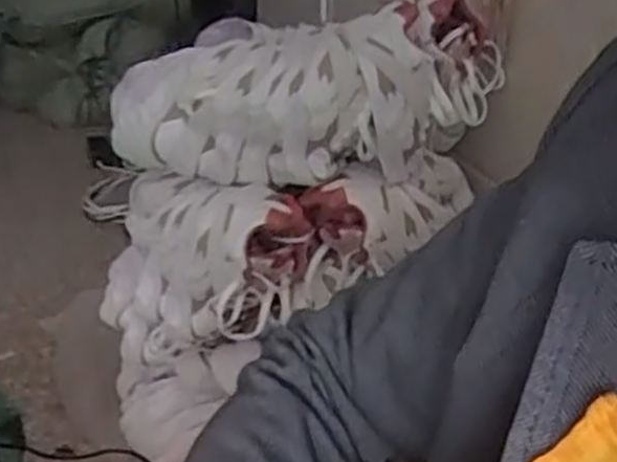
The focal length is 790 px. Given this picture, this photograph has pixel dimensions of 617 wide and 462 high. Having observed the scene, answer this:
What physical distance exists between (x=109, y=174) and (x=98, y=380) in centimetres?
33.8

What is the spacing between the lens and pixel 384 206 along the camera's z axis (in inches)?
30.95

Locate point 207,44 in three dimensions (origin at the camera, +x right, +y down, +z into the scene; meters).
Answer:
(-0.091, -0.168, 0.709)

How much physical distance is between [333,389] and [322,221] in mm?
420

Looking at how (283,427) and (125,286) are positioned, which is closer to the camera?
(283,427)

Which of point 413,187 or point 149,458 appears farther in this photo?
point 149,458

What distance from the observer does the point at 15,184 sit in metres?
1.17

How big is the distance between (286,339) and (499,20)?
498 millimetres

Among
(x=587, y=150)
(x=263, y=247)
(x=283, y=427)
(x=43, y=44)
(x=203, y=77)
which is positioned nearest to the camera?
(x=587, y=150)

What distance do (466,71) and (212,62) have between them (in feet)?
0.85

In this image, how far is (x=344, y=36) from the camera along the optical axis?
0.68 m

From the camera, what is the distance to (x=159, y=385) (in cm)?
96.7

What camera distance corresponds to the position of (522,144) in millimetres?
839

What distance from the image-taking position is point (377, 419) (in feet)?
1.20

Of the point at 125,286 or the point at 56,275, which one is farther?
the point at 56,275

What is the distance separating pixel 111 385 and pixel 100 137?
1.194ft

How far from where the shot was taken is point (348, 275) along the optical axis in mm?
817

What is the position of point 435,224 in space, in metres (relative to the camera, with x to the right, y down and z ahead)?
(0.132, -0.007, 0.818)

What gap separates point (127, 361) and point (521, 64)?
0.58 metres

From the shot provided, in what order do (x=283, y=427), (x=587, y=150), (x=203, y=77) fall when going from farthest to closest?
(x=203, y=77) → (x=283, y=427) → (x=587, y=150)

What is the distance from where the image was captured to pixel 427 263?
0.34 m

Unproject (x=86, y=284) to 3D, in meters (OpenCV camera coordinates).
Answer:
(-0.317, 0.076, 1.128)

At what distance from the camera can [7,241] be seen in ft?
3.78
